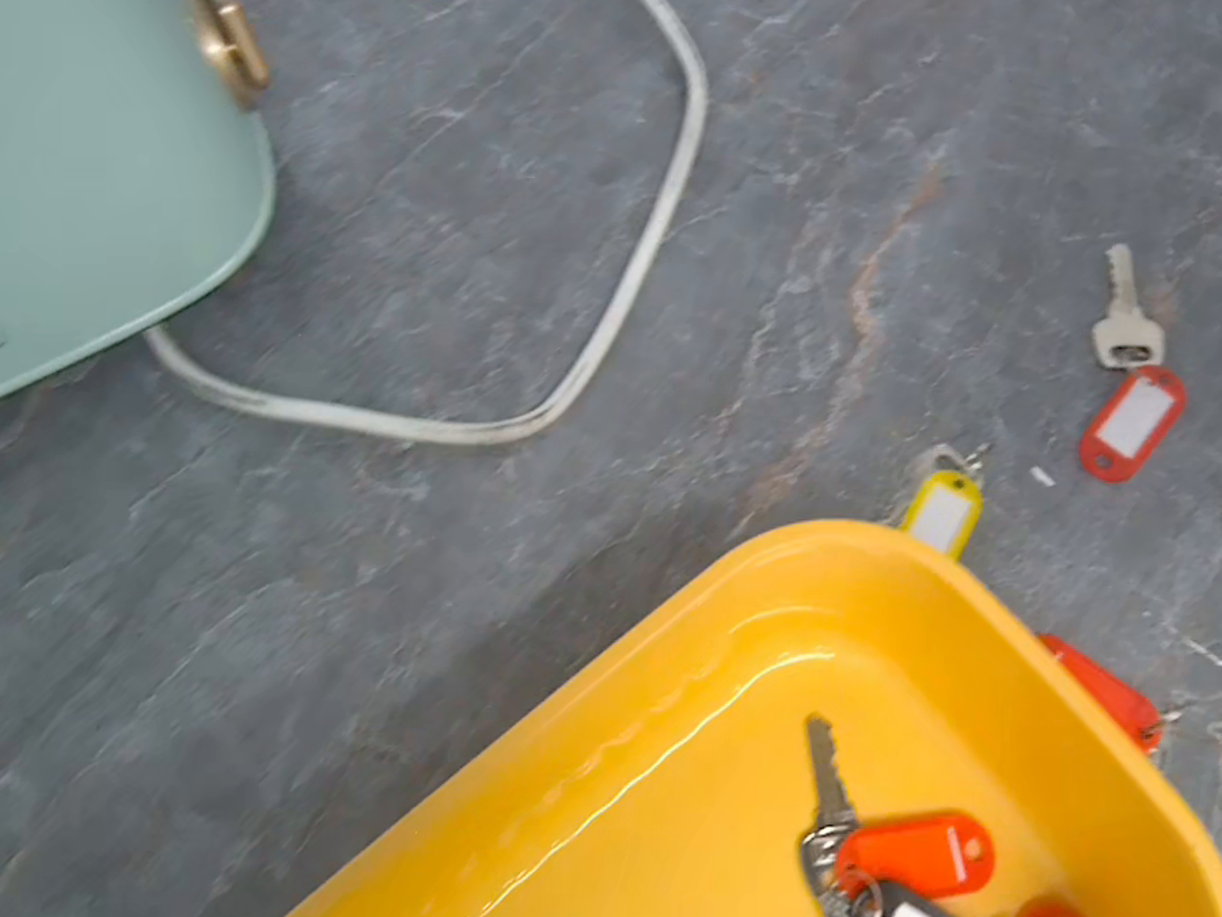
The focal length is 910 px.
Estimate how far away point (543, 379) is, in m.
0.338
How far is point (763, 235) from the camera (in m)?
0.359
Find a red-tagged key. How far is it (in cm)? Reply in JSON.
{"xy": [1135, 423], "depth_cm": 32.7}
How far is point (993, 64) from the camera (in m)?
0.387
